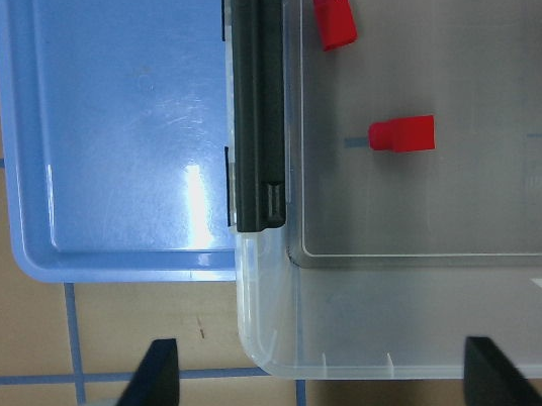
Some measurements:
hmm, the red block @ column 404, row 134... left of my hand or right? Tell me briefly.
From what I can see, right.
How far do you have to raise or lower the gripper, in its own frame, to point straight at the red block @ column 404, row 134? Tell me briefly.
Jog 0.07 meters up.
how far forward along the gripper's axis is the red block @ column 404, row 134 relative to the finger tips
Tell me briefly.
0.27 meters forward.
